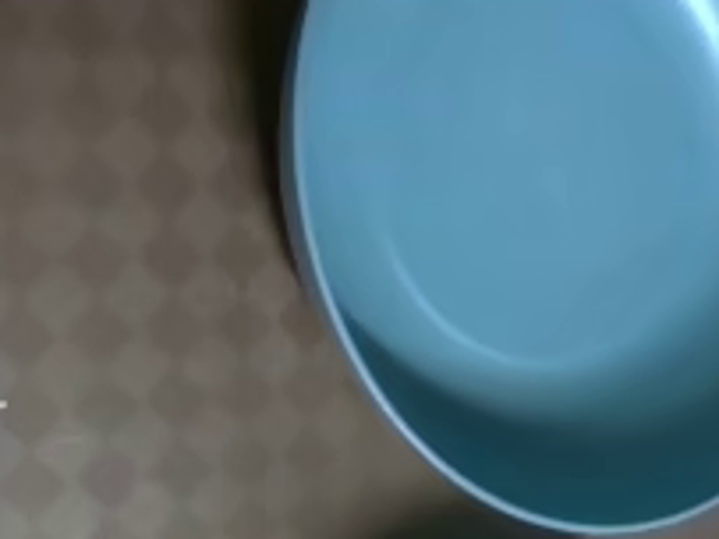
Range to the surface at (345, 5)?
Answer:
11.9 inches
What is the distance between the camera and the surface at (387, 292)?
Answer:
12.7 inches
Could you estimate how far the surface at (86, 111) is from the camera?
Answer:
11.4 inches
